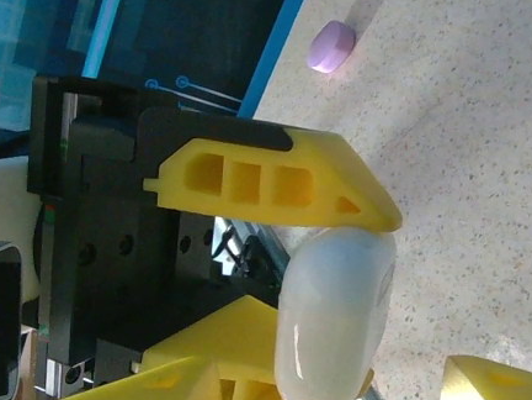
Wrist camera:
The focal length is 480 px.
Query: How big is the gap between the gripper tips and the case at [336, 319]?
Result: 1.3 centimeters
